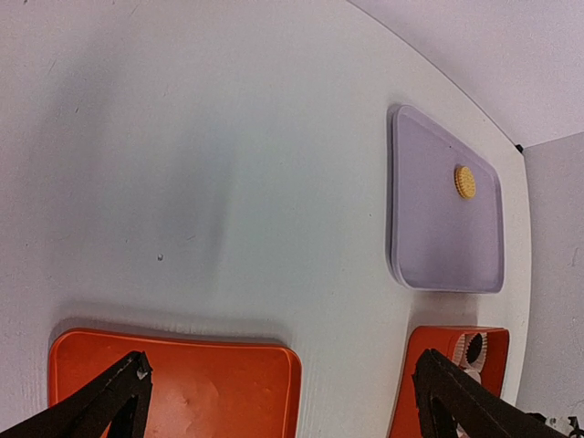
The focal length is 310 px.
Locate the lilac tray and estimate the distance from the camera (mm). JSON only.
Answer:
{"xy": [438, 247], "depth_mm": 352}

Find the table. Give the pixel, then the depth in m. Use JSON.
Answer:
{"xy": [333, 365], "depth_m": 0.256}

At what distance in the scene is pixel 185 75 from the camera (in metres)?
0.228

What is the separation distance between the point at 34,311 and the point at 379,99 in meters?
0.392

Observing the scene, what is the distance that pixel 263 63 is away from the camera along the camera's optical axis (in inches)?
10.51

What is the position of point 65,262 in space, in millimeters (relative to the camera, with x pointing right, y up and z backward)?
(-143, -32, -168)

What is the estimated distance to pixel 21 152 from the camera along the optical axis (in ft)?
0.522

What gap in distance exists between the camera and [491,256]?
432 millimetres

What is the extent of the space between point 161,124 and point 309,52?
180mm

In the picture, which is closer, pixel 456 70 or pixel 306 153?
pixel 306 153

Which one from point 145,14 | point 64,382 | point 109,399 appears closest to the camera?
point 109,399

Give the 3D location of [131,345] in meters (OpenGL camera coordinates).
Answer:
(-0.102, -0.089, -0.180)

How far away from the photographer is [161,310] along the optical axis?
19.5cm

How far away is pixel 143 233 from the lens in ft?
0.649

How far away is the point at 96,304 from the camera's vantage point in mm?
174

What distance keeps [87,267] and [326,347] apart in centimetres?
20.3

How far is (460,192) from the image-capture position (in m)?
0.396

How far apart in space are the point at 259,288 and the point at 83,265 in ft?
0.428

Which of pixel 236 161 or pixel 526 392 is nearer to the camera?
pixel 236 161
